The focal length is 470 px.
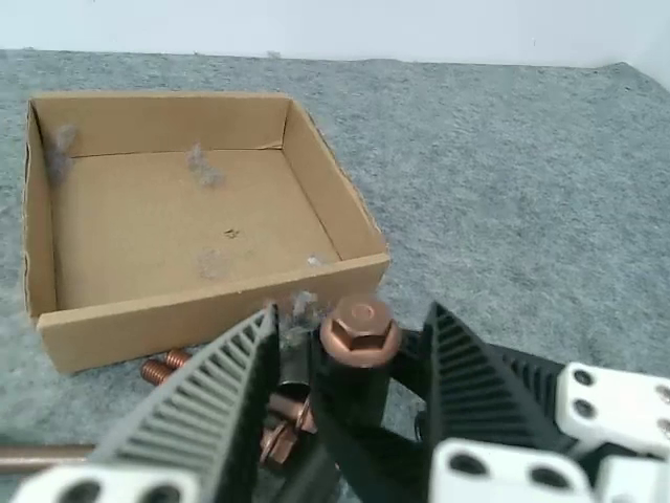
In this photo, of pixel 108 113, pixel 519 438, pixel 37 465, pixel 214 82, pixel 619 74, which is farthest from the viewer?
pixel 619 74

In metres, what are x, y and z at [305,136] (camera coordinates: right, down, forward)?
(-0.022, -0.084, 0.337)

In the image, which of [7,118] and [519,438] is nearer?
[519,438]

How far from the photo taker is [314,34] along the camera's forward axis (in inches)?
18.85

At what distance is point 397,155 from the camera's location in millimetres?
413

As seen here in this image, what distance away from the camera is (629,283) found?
0.36 m

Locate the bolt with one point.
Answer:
(358, 329)

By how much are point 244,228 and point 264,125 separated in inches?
3.55

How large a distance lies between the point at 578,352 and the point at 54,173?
0.36 meters

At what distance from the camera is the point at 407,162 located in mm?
409

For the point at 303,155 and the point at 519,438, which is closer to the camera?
the point at 519,438

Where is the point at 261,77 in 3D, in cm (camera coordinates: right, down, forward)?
(-7.0, -16.7, 44.5)

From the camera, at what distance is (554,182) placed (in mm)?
432

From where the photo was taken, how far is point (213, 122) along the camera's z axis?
1.105 ft

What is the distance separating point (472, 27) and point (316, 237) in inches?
14.54

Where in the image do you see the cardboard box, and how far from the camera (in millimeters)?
(210, 304), 230 millimeters

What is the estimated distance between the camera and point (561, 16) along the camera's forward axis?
22.44 inches

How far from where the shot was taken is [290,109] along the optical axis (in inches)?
13.80

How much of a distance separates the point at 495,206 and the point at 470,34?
262 millimetres
